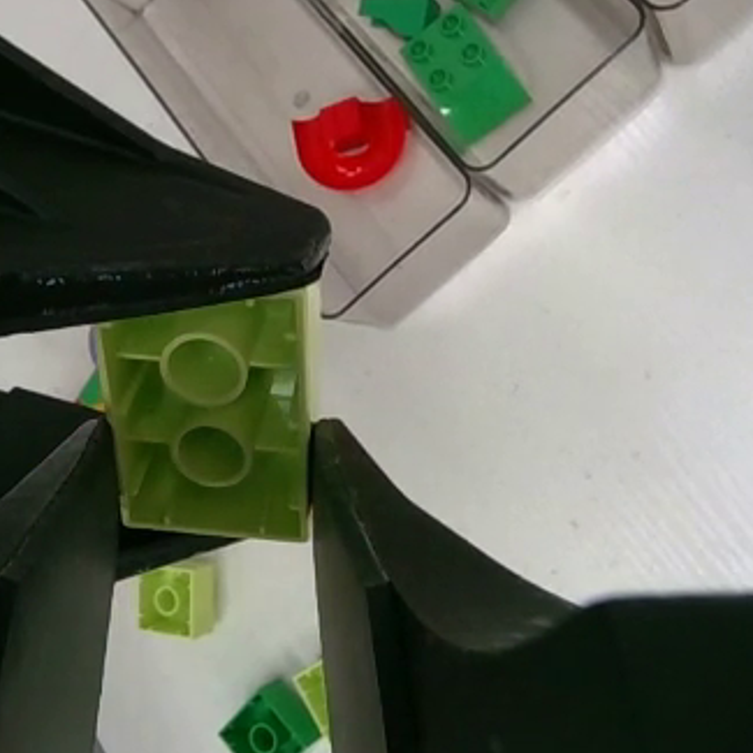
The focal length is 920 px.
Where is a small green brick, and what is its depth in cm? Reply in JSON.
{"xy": [177, 594], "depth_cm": 41.9}
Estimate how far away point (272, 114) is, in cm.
43.7
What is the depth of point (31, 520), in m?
0.100
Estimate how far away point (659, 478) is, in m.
0.342
